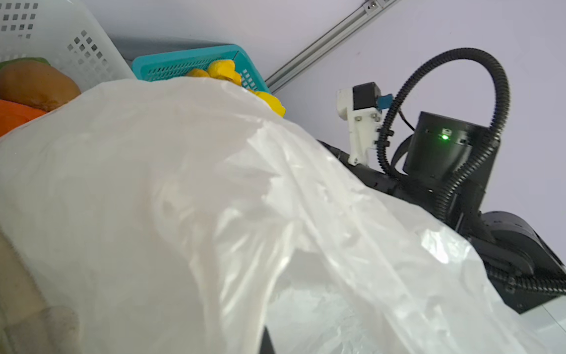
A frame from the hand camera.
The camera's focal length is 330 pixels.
**How much more remote from the camera is the spot at (394, 30) than the spot at (9, 103)?
[a] 15.5 inches [b] 28.1 inches**
[a]

**How much more remote from the camera is the spot at (560, 150) than the spot at (503, 259)?
[a] 12.0 inches [b] 6.2 inches**
[a]

**How much more remote from the camera is the spot at (152, 1) than the spot at (14, 268)?
[a] 29.1 inches [b] 14.4 inches**
[b]

**At what distance from the camera does the spot at (132, 32) appear?
[a] 21.1 inches [b] 33.6 inches [c] 53.6 inches [d] 13.3 inches**
[a]

**Say how far the spot at (14, 268) is from the spot at (560, 150).
[a] 29.1 inches [b] 15.7 inches [c] 53.9 inches**
[a]

